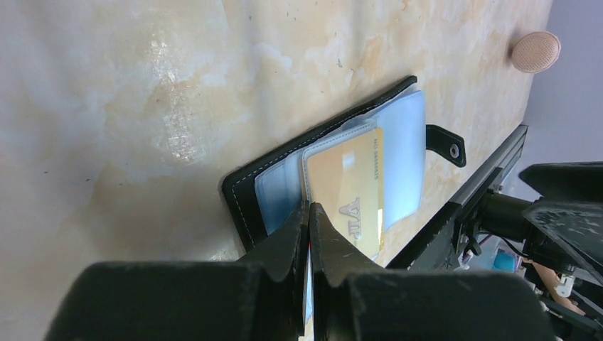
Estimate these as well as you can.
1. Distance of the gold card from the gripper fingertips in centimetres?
2.9
